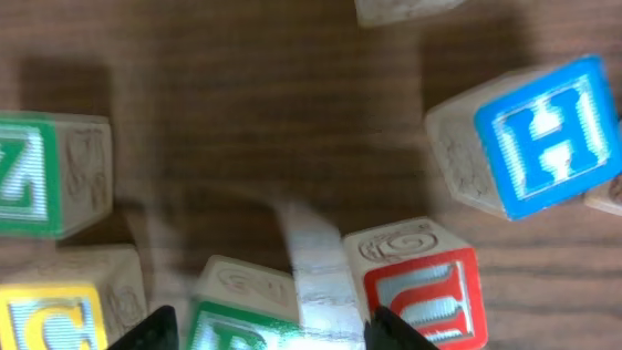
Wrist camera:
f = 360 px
Question: What would it take, sideways and vertically, for the arm to point at the block @ x=70, y=304? [centimetres] Just the number. Count right and down as positive.
Answer: [-5.3, -0.5]

